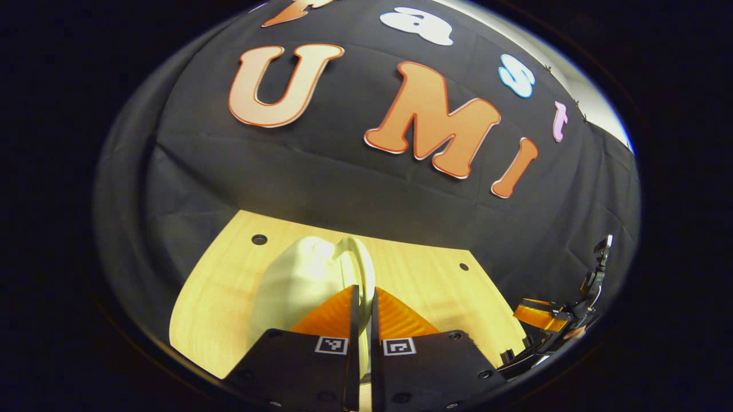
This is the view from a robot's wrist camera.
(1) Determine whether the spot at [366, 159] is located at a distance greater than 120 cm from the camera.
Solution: no
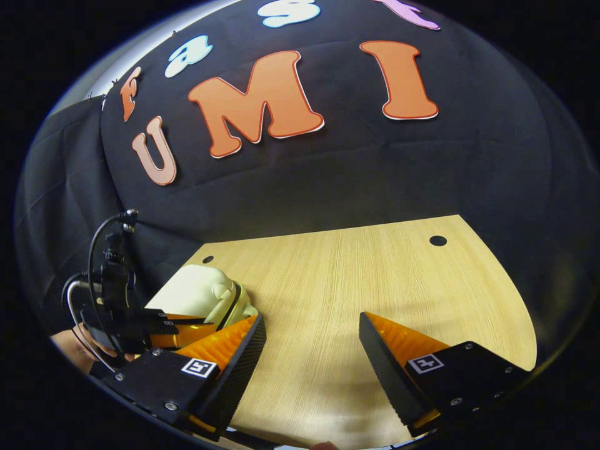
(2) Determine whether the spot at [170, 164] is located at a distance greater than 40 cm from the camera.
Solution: yes
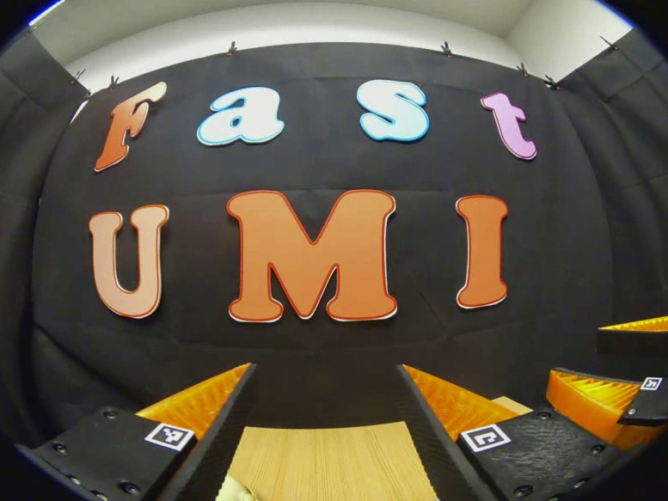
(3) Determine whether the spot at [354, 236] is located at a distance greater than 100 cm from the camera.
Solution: no
